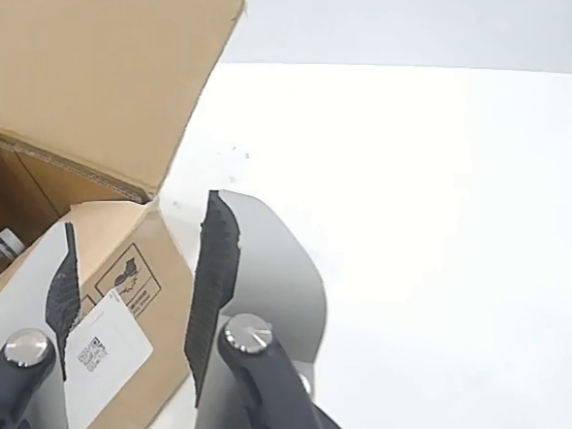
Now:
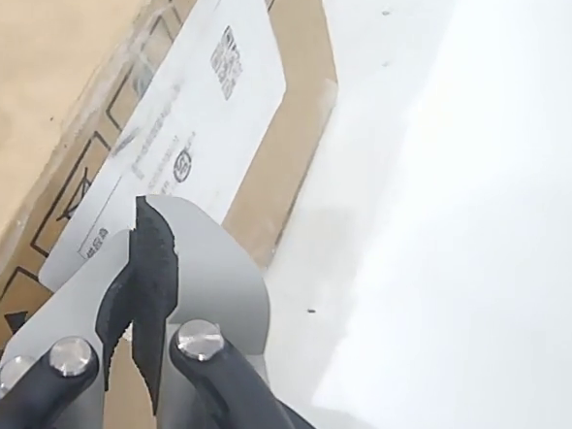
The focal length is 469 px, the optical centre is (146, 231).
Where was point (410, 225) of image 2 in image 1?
hidden
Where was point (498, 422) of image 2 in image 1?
out of view
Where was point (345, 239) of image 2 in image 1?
hidden
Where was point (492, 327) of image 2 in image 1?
hidden
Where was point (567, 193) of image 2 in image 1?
[346, 326]
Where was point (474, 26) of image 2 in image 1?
[309, 217]
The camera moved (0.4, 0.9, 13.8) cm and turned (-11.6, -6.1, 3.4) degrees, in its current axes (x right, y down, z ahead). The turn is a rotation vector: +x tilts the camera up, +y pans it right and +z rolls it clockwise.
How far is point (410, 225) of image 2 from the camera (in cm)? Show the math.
Match in image 1: hidden, so can't triangulate
Estimated depth ~ 21.4 cm
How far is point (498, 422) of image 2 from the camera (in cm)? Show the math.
Match in image 1: out of view, so can't triangulate
Estimated depth ~ 16.7 cm
